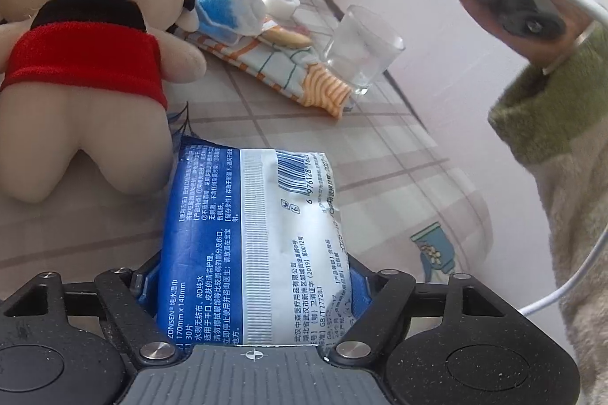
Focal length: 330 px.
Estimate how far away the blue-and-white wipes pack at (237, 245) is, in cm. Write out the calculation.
Real size ~ 6.6 cm
Opposite edges: (164, 241), (346, 253)
Apparent size = sqrt((346 - 164)**2 + (253 - 241)**2) = 182 px
Depth = focal length * real size / apparent size = 330 * 6.6 / 182 = 12.0 cm
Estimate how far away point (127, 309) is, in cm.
7.5
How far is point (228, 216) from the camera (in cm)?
11.8
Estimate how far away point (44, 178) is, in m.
0.135
